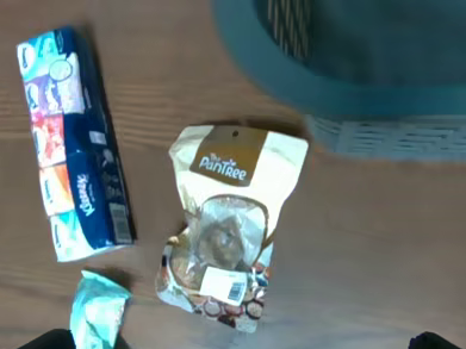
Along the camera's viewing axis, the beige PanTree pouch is 41 cm out.
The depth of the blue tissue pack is 42 cm.
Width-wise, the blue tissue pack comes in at 9 cm.
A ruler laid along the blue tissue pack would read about 26 cm.
